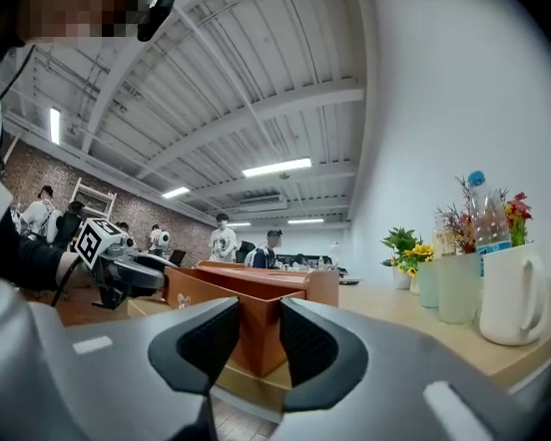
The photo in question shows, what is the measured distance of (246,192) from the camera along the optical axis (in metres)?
4.472

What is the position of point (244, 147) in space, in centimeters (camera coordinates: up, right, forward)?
(146.9, -60.8, 280.4)

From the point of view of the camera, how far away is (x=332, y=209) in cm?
503.9

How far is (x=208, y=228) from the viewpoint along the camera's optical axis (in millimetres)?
5636

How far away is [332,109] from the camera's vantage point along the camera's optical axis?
1.916m

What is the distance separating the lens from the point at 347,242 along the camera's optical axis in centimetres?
467.5

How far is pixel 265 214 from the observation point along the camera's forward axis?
5009 mm

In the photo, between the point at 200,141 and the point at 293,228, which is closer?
the point at 200,141

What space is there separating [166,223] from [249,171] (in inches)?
145.32

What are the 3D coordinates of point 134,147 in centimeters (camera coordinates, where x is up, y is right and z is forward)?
(173.2, -318.0, 242.5)

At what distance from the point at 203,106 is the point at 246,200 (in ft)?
9.686

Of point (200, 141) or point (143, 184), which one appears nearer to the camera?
point (200, 141)

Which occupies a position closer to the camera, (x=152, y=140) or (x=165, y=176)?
(x=152, y=140)

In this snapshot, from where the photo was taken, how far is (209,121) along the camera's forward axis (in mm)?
2172

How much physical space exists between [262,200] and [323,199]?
194.9cm

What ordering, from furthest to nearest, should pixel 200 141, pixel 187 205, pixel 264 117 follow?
pixel 187 205 → pixel 200 141 → pixel 264 117

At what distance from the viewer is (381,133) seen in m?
1.507

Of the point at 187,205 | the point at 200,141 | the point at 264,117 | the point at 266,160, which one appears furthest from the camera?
the point at 187,205

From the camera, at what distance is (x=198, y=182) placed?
13.201 feet

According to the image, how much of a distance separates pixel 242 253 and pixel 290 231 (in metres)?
2.887

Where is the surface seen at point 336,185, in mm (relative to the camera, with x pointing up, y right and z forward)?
(958, 1661, 3922)

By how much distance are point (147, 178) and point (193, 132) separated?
2563 millimetres

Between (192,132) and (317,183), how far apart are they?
3.163m
